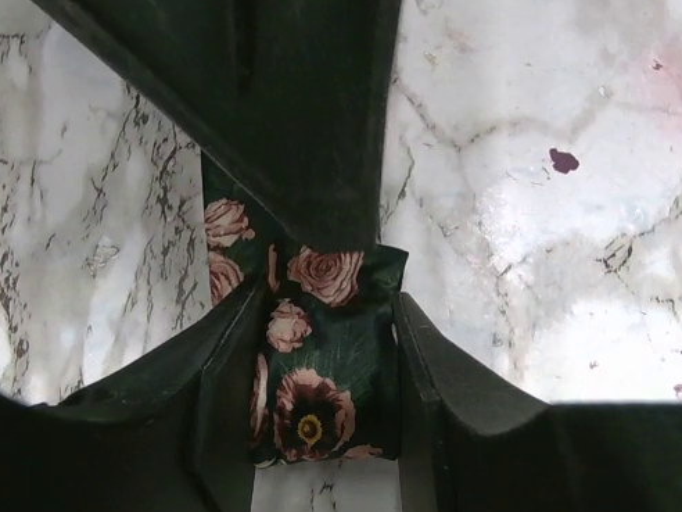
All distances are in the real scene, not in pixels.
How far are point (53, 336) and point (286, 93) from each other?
10.7 centimetres

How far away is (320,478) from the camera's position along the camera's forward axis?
0.148m

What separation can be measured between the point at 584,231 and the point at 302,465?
4.24 inches

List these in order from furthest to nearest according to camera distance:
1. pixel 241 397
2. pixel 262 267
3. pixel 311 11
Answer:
pixel 262 267, pixel 241 397, pixel 311 11

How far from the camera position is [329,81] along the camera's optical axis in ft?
0.281

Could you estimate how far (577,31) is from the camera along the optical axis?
0.176m

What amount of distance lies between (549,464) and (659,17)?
0.645 feet

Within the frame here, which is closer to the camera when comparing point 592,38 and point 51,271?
point 51,271

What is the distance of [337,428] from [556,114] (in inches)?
4.70

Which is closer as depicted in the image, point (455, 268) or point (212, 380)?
point (212, 380)

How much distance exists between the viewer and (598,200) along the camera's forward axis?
166 millimetres

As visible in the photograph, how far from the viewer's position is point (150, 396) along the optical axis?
0.246 ft

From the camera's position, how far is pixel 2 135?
160 millimetres

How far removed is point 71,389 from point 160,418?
99 mm

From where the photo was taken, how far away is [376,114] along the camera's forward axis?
89 mm

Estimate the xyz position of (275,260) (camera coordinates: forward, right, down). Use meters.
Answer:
(0.141, -0.017, 0.001)

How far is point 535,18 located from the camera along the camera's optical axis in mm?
176

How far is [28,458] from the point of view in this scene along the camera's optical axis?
0.041 m

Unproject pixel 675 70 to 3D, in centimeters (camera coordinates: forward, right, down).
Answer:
(17.6, 11.3, -6.2)

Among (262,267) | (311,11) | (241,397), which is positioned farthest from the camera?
(262,267)

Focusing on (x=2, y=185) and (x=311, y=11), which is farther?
(x=2, y=185)

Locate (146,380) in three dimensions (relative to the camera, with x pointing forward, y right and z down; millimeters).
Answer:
(82, -29, 19)

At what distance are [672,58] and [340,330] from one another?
0.150 m
